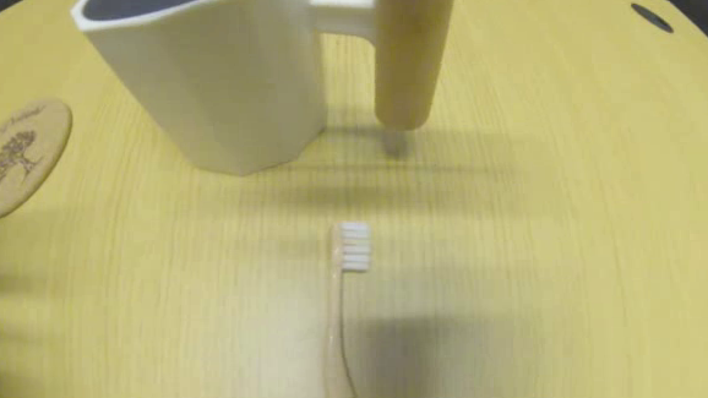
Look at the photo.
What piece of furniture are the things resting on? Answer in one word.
Table
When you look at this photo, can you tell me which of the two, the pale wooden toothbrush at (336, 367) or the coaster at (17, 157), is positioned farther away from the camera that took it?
the coaster
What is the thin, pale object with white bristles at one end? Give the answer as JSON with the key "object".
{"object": "toothbrush"}
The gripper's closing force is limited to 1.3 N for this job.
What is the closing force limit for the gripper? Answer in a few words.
1.3 N
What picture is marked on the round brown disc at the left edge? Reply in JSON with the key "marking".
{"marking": "tree"}
